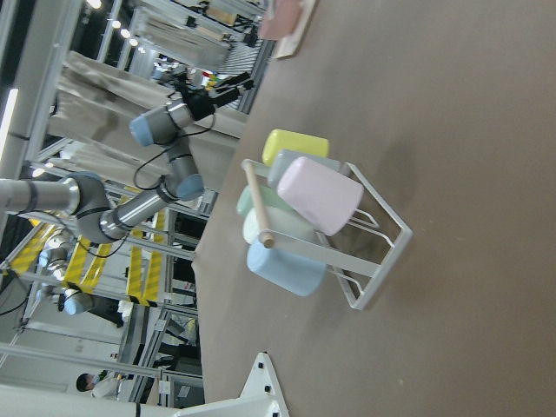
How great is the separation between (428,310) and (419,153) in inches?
8.17

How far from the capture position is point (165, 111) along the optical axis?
3.173 feet

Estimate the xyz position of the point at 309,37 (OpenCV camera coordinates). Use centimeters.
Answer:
(9.2, -50.9, 120.7)

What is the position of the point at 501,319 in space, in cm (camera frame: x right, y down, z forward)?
(19.3, 9.7, 34.8)

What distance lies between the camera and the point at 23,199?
0.94m

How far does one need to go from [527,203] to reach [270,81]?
4.188 feet

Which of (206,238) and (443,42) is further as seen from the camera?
(206,238)

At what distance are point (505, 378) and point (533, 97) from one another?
26.1 cm

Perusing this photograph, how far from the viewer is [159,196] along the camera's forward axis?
100.4 cm

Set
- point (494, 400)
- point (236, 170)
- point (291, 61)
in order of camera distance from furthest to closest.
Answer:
point (236, 170) > point (291, 61) > point (494, 400)

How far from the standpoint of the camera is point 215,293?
1.28 m

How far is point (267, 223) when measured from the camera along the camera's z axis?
476mm

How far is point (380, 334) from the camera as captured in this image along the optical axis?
1.607ft

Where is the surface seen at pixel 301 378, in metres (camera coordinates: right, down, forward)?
(0.035, 0.270, 0.634)

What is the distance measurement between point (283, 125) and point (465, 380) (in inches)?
35.71

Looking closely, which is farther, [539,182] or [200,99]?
[200,99]

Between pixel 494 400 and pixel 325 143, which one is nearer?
pixel 494 400

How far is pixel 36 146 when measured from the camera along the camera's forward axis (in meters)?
2.08

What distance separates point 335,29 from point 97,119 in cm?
155.6

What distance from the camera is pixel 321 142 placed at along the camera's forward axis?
23.38 inches

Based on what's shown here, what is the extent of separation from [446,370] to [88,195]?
3.199 ft

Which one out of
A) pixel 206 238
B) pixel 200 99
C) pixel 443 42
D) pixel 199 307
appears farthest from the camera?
pixel 206 238

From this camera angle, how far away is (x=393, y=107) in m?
0.63
